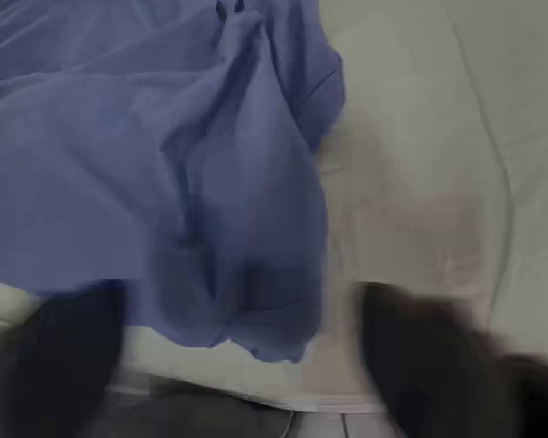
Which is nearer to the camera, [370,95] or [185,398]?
[185,398]

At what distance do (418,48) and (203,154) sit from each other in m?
0.156

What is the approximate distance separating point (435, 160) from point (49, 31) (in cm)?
32.7

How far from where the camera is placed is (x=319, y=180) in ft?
0.578

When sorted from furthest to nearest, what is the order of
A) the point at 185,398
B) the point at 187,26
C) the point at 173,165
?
the point at 187,26, the point at 173,165, the point at 185,398

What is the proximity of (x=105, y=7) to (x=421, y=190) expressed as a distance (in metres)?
0.285

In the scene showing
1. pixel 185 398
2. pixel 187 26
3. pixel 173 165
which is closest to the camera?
pixel 185 398

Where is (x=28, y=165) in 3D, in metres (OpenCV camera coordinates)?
(-0.177, -0.030, 0.198)

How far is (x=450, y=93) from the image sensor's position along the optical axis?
180mm

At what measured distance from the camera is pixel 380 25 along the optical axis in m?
0.197

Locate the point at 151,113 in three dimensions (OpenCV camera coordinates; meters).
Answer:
(-0.075, -0.062, 0.188)

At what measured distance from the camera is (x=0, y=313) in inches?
6.89

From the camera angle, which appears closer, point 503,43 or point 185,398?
point 185,398

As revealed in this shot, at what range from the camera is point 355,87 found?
0.615 feet

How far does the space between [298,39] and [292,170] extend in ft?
0.301

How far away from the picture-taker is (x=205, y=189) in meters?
0.184

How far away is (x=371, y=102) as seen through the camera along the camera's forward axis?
0.184m

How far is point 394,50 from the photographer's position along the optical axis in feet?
0.628

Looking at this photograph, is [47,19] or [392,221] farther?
[47,19]

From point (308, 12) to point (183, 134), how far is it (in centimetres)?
12.2

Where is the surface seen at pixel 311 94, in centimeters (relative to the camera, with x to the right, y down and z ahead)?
(2.3, -7.0, 18.3)

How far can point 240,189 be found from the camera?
0.600 ft
